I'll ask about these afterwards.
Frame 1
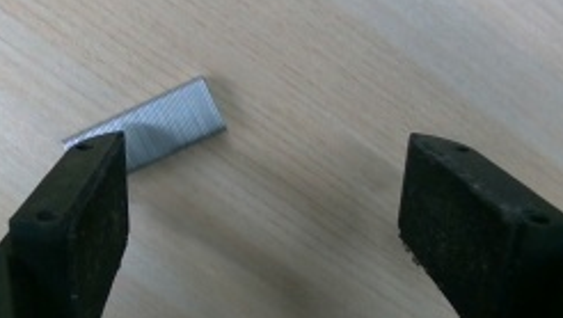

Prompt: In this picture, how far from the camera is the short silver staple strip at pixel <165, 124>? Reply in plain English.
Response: 11.1 cm.

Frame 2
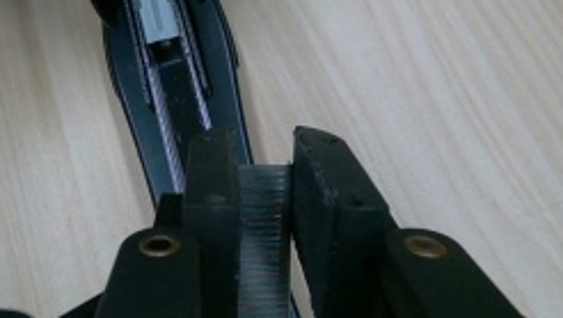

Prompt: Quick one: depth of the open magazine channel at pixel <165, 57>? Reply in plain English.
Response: Its depth is about 17.6 cm.

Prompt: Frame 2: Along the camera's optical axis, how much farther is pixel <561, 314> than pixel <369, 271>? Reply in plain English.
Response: Pixel <561, 314> is farther by 11.8 cm.

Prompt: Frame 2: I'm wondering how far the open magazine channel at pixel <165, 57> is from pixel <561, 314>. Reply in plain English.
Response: They're about 17.1 cm apart.

